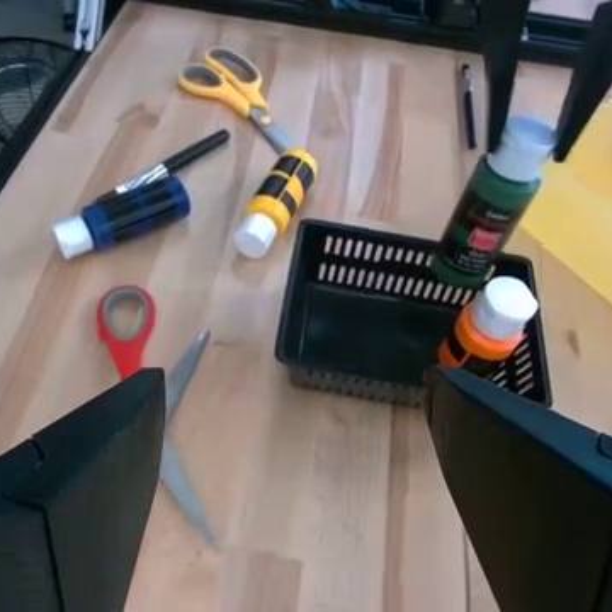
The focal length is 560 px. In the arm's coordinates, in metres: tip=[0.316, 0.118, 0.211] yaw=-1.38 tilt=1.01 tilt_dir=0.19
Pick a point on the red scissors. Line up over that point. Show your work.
Red scissors: at (126, 340)
Going straight down, the gripper lands at: (275, 599)
Offset right in the picture ≈ -0.094 m
Offset up in the picture ≈ 0.148 m
Picture right, in the arm's axes = (cos(yaw), sin(yaw)) = (cos(-1.38), sin(-1.38)) = (0.190, -0.982)
Picture up, in the arm's axes = (-sin(yaw), cos(yaw)) = (0.982, 0.190)
Move = offset right × picture right + offset up × picture up = -0.094 × (0.190, -0.982) + 0.148 × (0.982, 0.190) = (0.127, 0.120) m
Goal = tip + move = (0.316, 0.118) + (0.127, 0.120) = (0.443, 0.238) m
Length of the move = √(0.127² + 0.120²) = 0.175 m
Lined up to begin with (within 0.02 m)? 0.175 ≥ 0.02, so no
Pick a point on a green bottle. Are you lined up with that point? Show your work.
Green bottle: at (507, 175)
Going straight down, the gripper lands at: (275, 599)
Offset right in the picture ≈ 0.112 m
Offset up in the picture ≈ 0.160 m
Picture right, in the arm's axes = (cos(yaw), sin(yaw)) = (cos(-1.38), sin(-1.38)) = (0.190, -0.982)
Picture up, in the arm's axes = (-sin(yaw), cos(yaw)) = (0.982, 0.190)
Move = offset right × picture right + offset up × picture up = 0.112 × (0.190, -0.982) + 0.160 × (0.982, 0.190) = (0.178, -0.080) m
Goal = tip + move = (0.316, 0.118) + (0.178, -0.080) = (0.494, 0.038) m
Length of the move = √(0.178² + (-0.080)²) = 0.195 m
Lined up (within 0.02 m)? 0.195 ≥ 0.02, so no
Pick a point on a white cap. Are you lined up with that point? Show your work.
White cap: at (526, 145)
Going straight down, the gripper lands at: (275, 599)
Offset right in the picture ≈ 0.116 m
Offset up in the picture ≈ 0.163 m
Picture right, in the arm's axes = (cos(yaw), sin(yaw)) = (cos(-1.38), sin(-1.38)) = (0.190, -0.982)
Picture up, in the arm's axes = (-sin(yaw), cos(yaw)) = (0.982, 0.190)
Move = offset right × picture right + offset up × picture up = 0.116 × (0.190, -0.982) + 0.163 × (0.982, 0.190) = (0.182, -0.083) m
Goal = tip + move = (0.316, 0.118) + (0.182, -0.083) = (0.498, 0.035) m
Length of the move = √(0.182² + (-0.083)²) = 0.200 m
Lined up (within 0.02 m)? 0.200 ≥ 0.02, so no
